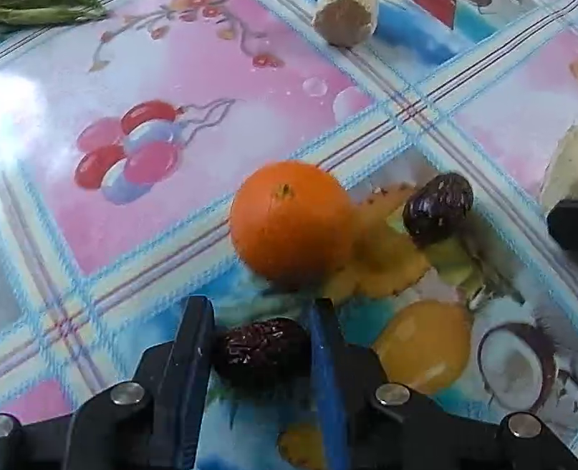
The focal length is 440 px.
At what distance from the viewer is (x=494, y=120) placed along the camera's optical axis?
169 millimetres

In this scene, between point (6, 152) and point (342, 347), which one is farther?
point (6, 152)

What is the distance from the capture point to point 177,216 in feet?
0.466

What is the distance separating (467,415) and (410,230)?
62 mm

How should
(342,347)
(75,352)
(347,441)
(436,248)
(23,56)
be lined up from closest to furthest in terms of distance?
1. (347,441)
2. (342,347)
3. (75,352)
4. (436,248)
5. (23,56)

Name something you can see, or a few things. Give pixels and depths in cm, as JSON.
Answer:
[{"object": "wrinkled dark red date", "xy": [262, 350], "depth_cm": 11.4}]

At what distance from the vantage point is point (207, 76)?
0.551ft

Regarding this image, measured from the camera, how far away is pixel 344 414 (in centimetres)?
7.4

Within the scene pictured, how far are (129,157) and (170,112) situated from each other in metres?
0.024

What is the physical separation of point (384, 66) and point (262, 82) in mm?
54

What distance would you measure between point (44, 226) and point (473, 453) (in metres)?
0.143

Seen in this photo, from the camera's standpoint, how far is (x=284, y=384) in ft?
0.401

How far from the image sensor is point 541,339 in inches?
5.21

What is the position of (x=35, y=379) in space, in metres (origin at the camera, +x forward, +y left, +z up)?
(0.116, 0.077, -0.047)

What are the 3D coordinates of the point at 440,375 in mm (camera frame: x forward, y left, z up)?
(127, -47, -44)

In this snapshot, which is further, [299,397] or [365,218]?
[365,218]

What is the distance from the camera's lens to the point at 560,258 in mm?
145

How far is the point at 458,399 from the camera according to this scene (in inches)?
4.89
